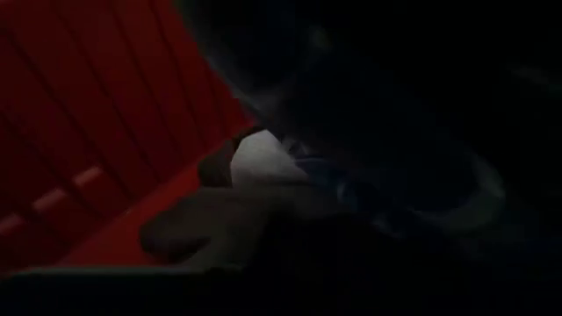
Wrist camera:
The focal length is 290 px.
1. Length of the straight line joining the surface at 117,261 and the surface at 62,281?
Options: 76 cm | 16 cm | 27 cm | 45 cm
27 cm
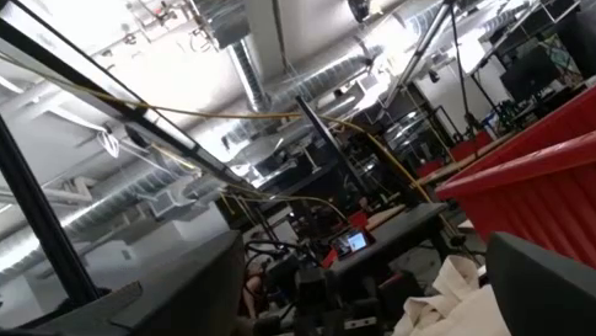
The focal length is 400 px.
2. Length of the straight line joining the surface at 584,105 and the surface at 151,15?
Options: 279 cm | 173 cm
279 cm
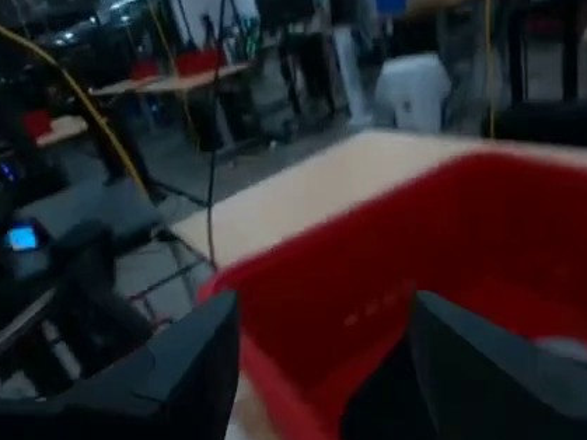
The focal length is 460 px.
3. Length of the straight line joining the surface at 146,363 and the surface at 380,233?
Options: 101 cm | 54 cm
54 cm
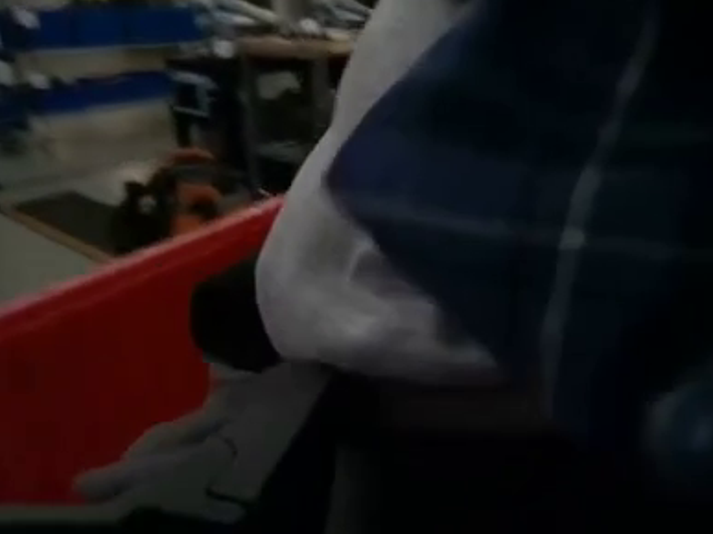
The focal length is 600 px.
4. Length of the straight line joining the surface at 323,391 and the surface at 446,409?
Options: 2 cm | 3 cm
2 cm
